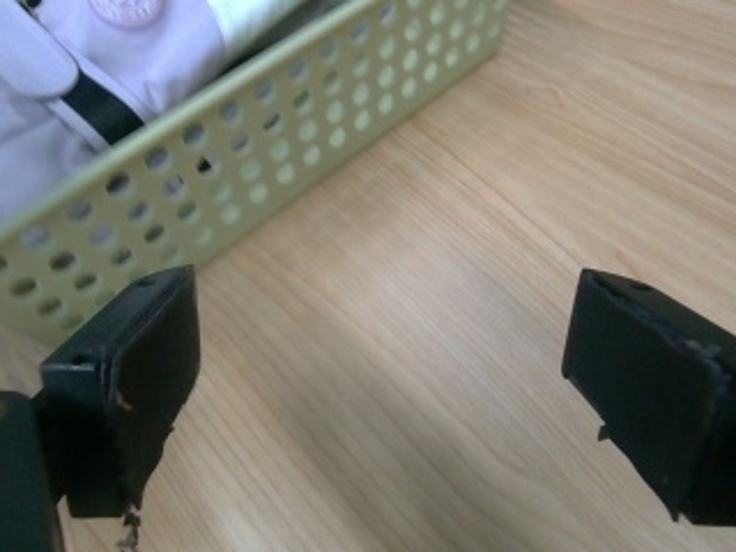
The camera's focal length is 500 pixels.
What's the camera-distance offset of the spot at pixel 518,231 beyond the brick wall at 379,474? I don't see a brick wall.
Give the pixel coordinates of the basket wall. 238,148
How far away from the viewer does the spot at pixel 518,313 sit? It's about 20.4 centimetres away.
Range to the spot at pixel 313,58? I'd estimate 17.9 centimetres.
